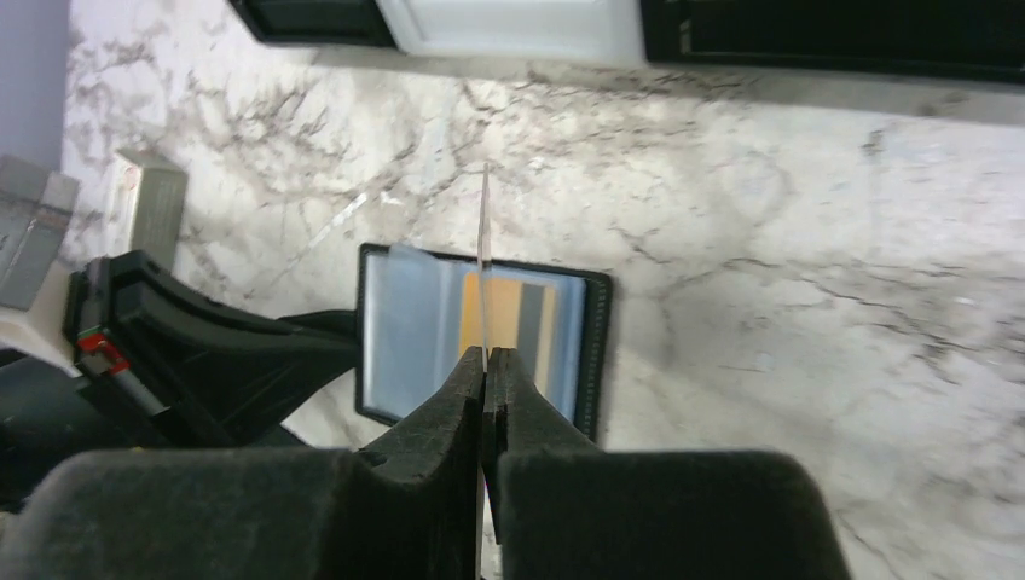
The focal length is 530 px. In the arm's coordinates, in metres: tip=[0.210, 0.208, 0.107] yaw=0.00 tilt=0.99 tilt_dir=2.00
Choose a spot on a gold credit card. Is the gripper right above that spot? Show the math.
Gold credit card: at (521, 301)
Going straight down, the gripper lands at: (615, 332)
Offset right in the picture ≈ -0.041 m
Offset up in the picture ≈ 0.014 m
Picture right, in the arm's axes = (cos(yaw), sin(yaw)) = (cos(0.00), sin(0.00)) = (1.000, 0.000)
Picture up, in the arm's axes = (-sin(yaw), cos(yaw)) = (0.000, 1.000)
Move = offset right × picture right + offset up × picture up = -0.041 × (1.000, 0.000) + 0.014 × (0.000, 1.000) = (-0.041, 0.014) m
New position = tip + move = (0.210, 0.208) + (-0.041, 0.014) = (0.169, 0.222) m
Distance to move = √((-0.041)² + 0.014²) = 0.043 m
Lined up (within 0.02 m)? 0.043 ≥ 0.02, so no
